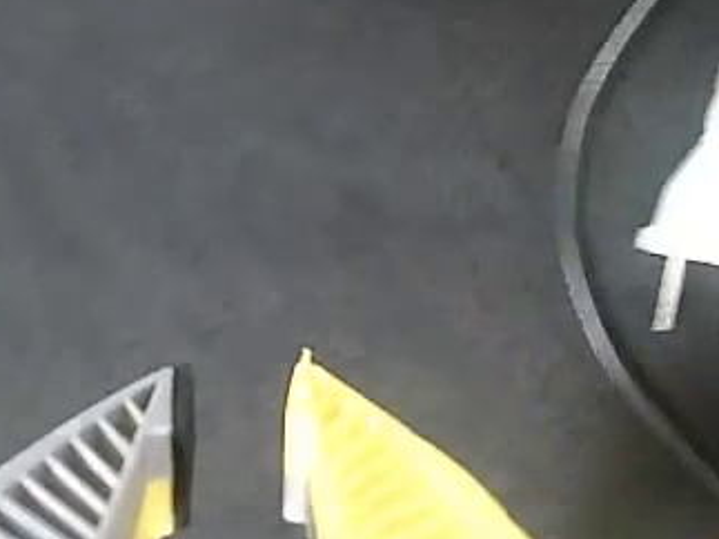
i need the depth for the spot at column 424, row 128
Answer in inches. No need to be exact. Looks like 8 in.
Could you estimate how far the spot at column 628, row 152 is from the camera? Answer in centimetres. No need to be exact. Around 21 cm.
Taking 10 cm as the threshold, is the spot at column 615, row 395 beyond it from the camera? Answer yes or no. Yes
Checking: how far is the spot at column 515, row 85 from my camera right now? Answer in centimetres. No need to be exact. 21 cm or so.
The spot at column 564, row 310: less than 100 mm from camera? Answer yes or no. No
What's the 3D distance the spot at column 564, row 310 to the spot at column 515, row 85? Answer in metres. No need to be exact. Roughly 0.05 m.
